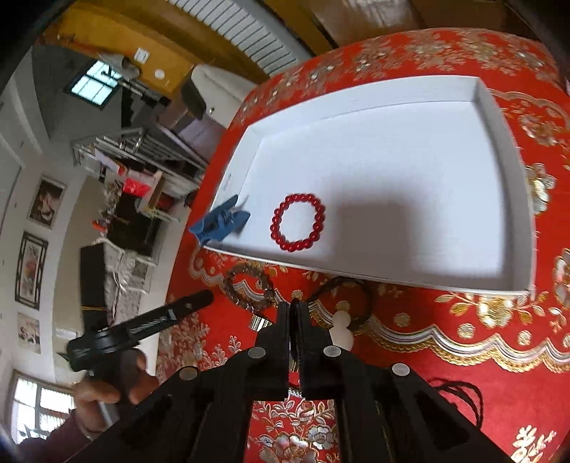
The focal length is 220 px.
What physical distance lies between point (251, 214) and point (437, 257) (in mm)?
219

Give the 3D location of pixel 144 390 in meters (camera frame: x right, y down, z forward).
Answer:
(-0.144, 0.139, 0.154)

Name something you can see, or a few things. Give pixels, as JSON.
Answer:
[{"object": "dark cord bracelet", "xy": [341, 285]}]

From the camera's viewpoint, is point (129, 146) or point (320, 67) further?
point (129, 146)

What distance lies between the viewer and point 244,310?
0.782 ft

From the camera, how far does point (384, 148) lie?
183 mm

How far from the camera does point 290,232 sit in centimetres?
22.4

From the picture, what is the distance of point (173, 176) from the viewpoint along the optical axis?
2.103m

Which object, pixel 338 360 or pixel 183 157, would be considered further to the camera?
pixel 183 157

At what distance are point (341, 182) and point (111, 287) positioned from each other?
3.507m

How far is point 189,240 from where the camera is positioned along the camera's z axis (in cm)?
38.5

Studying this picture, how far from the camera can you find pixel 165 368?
32.7 centimetres

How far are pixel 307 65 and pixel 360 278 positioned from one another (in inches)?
18.65

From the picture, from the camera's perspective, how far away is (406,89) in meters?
0.167

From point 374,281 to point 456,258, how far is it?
0.222 feet

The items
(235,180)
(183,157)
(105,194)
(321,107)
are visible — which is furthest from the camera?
(105,194)

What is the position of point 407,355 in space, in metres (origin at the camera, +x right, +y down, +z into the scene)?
(0.085, 0.073, 0.127)

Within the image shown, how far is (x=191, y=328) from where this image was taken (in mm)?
299
